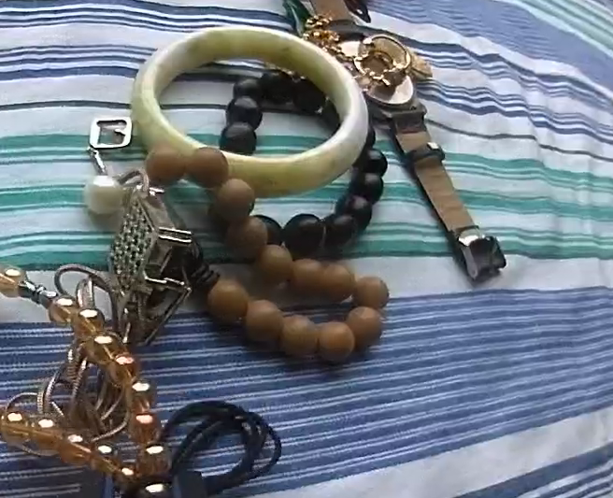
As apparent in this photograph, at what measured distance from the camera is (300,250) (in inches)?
6.77

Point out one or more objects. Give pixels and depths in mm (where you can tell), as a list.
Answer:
- black bead bracelet (339, 211)
- brown bead bracelet (283, 277)
- pale green bangle (250, 108)
- black cord (236, 445)
- watch (386, 71): 223 mm
- striped bedspread (517, 426): 186 mm

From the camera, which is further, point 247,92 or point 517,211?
point 517,211

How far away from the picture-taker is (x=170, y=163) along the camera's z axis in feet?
0.497

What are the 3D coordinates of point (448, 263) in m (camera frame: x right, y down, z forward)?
(0.052, 0.004, 0.207)

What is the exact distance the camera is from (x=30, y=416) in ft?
0.372

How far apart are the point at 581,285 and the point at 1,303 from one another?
0.231 metres

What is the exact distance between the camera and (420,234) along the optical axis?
0.680ft

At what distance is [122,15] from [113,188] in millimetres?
90

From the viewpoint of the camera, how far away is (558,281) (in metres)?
0.233

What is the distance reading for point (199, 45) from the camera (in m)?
0.194

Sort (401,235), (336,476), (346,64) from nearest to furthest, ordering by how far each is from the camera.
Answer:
(336,476)
(401,235)
(346,64)

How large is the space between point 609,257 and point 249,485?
8.57 inches

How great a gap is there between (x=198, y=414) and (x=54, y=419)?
0.038m

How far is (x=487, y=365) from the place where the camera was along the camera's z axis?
7.58 inches

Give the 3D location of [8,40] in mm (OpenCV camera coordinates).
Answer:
(-99, -78, 176)

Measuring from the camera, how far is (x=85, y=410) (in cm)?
12.0

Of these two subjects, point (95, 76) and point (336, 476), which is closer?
point (336, 476)
